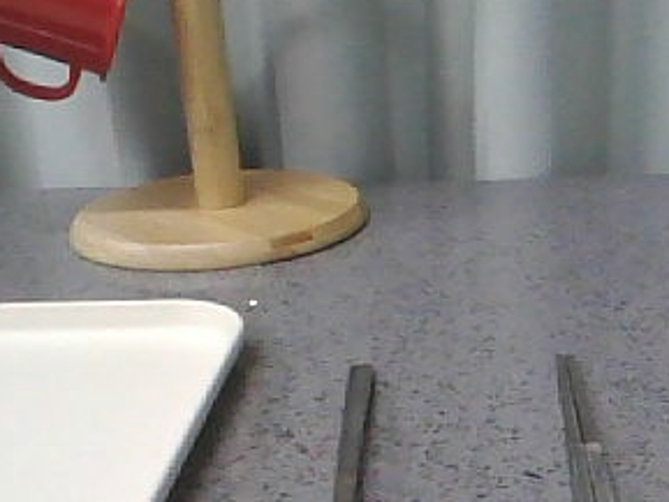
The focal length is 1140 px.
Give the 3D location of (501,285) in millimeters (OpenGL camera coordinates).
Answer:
(73, -15, -496)

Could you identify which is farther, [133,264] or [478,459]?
[133,264]

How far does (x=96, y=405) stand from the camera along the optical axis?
40.6 cm

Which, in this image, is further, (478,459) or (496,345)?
(496,345)

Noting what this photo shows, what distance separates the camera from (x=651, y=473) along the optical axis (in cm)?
33.3

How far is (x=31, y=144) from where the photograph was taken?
0.718 m

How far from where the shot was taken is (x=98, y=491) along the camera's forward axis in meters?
0.347

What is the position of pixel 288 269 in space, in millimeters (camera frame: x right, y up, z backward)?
(-21, -9, -536)

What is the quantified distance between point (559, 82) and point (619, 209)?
0.312 ft

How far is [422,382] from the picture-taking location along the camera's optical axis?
0.406 m

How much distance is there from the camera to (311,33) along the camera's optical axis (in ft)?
2.174

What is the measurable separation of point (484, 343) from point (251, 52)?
30.1cm

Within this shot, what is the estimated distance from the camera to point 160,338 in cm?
45.6

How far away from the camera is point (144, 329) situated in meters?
0.461

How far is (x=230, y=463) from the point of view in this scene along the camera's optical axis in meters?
0.361

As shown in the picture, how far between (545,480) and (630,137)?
1.215ft

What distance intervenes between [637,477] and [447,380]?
9.3 centimetres

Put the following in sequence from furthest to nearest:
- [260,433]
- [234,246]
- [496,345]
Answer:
1. [234,246]
2. [496,345]
3. [260,433]

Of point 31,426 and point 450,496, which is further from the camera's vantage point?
point 31,426

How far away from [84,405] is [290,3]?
0.324m

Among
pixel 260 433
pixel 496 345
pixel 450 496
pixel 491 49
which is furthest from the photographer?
pixel 491 49

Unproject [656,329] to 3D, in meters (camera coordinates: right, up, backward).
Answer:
(0.126, -0.031, -0.438)

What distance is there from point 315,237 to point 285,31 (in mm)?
158
